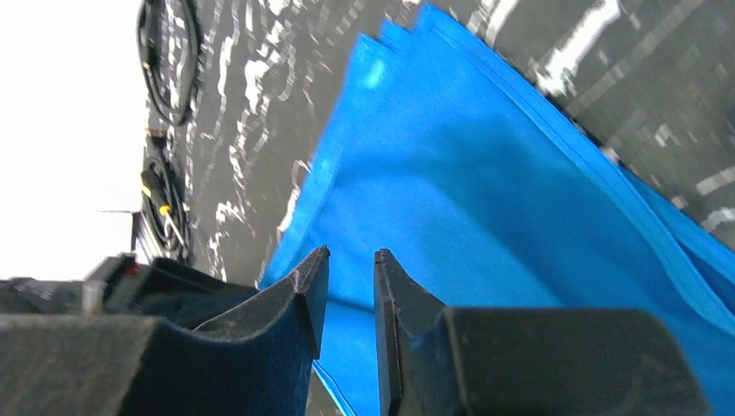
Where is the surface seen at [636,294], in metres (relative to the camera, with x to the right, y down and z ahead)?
(0.093, 0.029, 0.129)

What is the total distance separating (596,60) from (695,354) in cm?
10.5

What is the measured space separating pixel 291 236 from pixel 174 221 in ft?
0.871

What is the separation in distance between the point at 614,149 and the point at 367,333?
0.171 metres

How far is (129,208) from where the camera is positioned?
612mm

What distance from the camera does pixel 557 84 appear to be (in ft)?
0.475

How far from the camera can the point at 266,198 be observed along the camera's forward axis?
0.317 meters

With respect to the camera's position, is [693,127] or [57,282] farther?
[57,282]

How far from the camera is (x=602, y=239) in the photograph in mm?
133

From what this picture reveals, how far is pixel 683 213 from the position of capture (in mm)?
123

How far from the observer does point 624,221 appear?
0.126 m

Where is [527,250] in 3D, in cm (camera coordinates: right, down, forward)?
(6.7, 1.6, 15.7)

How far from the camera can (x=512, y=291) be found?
0.552ft

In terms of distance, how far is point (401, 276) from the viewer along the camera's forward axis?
0.108m

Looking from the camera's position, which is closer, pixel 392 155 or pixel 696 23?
pixel 696 23

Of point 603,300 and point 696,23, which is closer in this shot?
point 696,23

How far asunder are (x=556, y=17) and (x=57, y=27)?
1.678 ft
